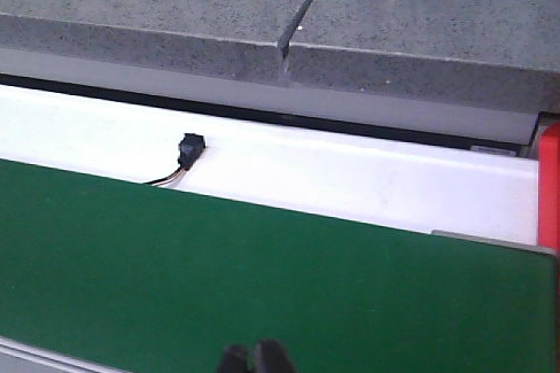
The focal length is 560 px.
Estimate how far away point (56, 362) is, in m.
0.346
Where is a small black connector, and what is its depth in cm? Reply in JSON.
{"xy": [192, 146], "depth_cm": 55.0}
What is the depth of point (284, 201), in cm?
50.6
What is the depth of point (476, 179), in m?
0.501
